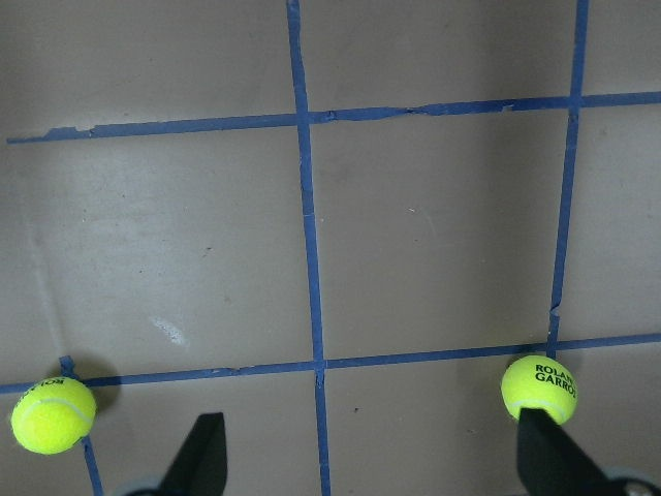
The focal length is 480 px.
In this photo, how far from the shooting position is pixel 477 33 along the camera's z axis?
1.292 ft

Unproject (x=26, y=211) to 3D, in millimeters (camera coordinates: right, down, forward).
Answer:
(-272, -29, 416)

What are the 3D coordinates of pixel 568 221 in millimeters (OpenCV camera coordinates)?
(218, -22, 448)

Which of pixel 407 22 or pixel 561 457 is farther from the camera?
pixel 407 22

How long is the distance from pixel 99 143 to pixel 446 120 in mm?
296

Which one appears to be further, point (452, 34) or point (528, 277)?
point (528, 277)

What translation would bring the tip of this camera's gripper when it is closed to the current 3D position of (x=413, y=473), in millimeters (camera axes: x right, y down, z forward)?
(74, 192, 365)

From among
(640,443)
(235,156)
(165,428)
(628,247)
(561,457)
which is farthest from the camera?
(640,443)

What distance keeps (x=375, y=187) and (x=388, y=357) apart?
17.3 cm

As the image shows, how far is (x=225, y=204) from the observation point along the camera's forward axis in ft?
1.391

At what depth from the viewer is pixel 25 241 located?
424 millimetres

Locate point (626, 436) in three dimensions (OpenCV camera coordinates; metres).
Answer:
(0.322, 0.213, 0.527)

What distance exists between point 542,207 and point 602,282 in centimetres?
10.5

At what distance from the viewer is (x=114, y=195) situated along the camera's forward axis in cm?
41.6

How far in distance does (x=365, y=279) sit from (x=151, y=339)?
8.40 inches

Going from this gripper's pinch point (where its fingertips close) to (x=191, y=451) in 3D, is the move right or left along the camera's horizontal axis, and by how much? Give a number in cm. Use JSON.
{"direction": "left", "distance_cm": 4.8}

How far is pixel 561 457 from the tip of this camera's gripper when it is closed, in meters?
0.062

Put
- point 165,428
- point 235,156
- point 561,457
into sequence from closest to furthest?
point 561,457
point 235,156
point 165,428

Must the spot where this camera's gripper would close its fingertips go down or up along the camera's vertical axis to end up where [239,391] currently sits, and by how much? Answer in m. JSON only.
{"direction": "down", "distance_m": 0.087}

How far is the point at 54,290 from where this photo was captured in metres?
0.439

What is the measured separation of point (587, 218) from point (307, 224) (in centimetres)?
26.3

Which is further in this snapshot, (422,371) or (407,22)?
(422,371)

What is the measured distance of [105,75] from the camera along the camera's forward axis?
0.387m

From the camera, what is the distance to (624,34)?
40.1 cm

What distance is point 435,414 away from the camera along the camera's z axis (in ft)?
1.648

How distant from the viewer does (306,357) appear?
1.554ft

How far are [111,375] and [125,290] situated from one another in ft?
0.304
